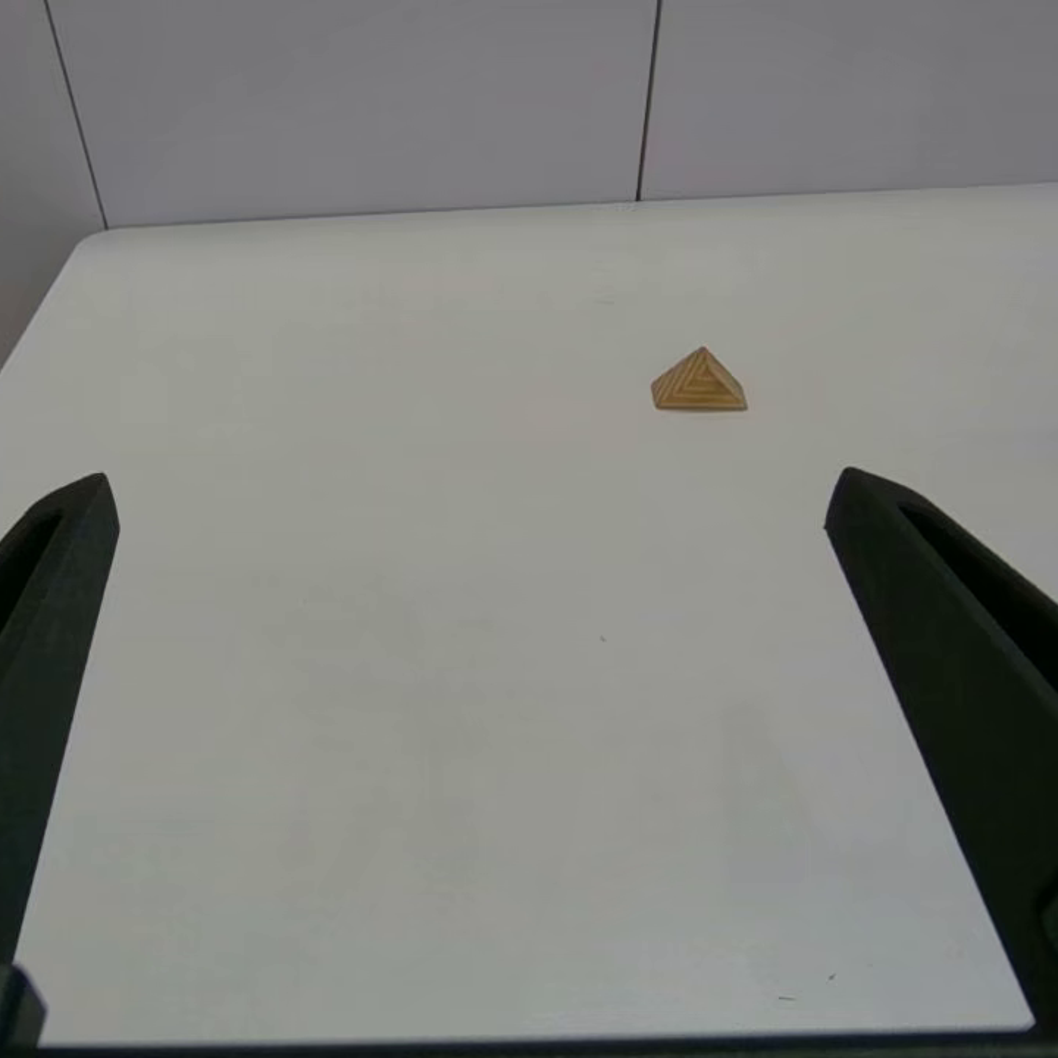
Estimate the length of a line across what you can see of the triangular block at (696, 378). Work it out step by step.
Physical size ≈ 3.9 cm
Edges: (657, 378), (733, 378)
Size in pixels = 733 - 657 = 76 px
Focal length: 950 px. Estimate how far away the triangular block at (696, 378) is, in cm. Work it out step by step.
Distance from the camera = focal length × physical size / size in pixels = 950 × 3.9 / 76 = 48.8 cm
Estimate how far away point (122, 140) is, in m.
0.67
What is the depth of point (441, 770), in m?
0.34
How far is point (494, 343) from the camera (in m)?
0.56
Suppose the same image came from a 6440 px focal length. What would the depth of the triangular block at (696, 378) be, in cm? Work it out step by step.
Distance from the camera = focal length × physical size / size in pixels = 6440 × 3.9 / 76 = 330.5 cm
